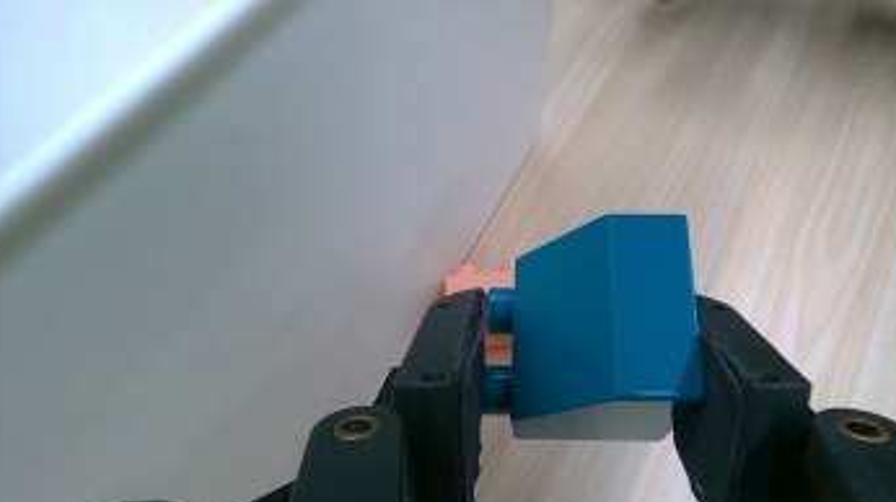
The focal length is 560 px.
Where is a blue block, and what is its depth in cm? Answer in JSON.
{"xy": [604, 322], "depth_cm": 9.2}
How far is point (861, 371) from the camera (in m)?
0.21
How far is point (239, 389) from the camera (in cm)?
11.1
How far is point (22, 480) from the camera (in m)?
0.07
